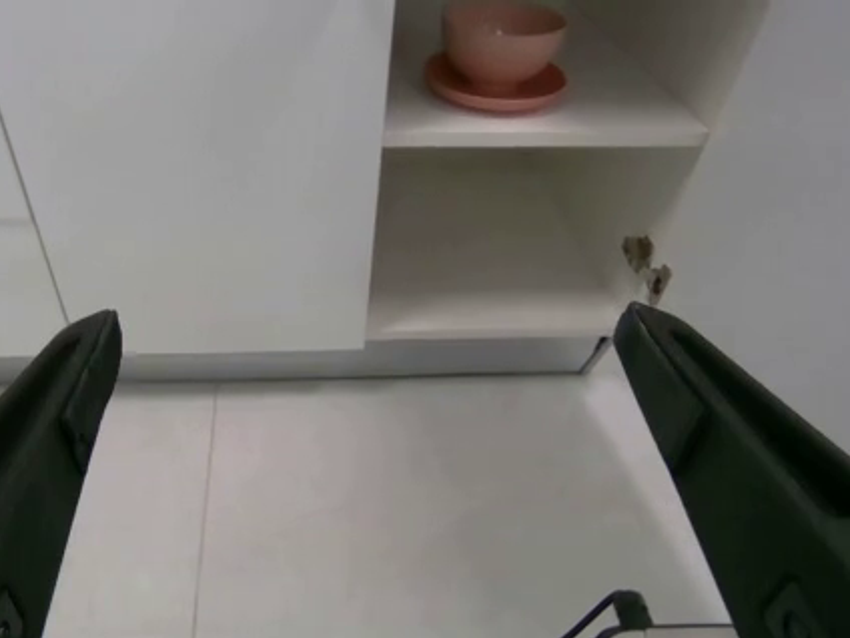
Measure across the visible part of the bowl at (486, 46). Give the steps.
Actual span ≈ 12.9 cm
Edges: (446, 46), (560, 46)
Span in the image = 560 − 446 = 114 px
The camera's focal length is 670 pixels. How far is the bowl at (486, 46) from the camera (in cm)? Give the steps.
Depth = focal length × actual span / span in the image = 670 × 12.9 / 114 = 75.8 cm
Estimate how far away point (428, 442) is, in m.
0.933
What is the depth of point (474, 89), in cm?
77.3
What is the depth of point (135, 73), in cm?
64.1
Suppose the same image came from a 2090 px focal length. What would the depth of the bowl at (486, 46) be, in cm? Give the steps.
Depth = focal length × actual span / span in the image = 2090 × 12.9 / 114 = 236.5 cm
